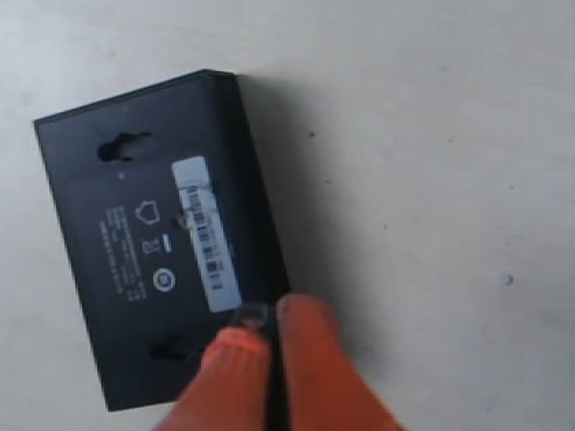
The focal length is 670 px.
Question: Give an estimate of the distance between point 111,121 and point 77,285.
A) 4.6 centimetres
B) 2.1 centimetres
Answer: A) 4.6 centimetres

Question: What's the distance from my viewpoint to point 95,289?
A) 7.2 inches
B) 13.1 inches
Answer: A) 7.2 inches

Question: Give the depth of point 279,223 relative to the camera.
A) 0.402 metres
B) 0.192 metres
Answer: B) 0.192 metres

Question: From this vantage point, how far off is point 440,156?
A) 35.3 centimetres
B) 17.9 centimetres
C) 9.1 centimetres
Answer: B) 17.9 centimetres

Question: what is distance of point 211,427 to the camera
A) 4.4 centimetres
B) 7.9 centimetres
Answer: B) 7.9 centimetres

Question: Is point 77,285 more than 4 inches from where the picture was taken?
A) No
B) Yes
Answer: B) Yes

